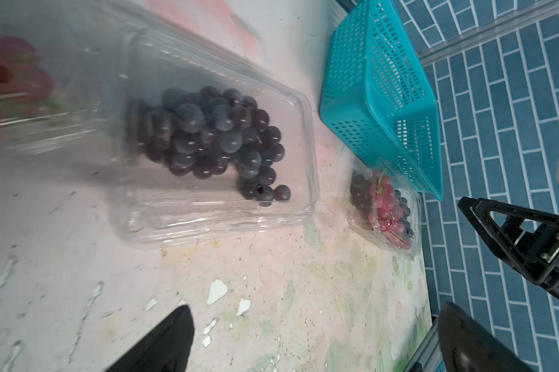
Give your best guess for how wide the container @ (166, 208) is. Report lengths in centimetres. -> 23.6cm
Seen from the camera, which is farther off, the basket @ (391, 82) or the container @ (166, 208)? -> the basket
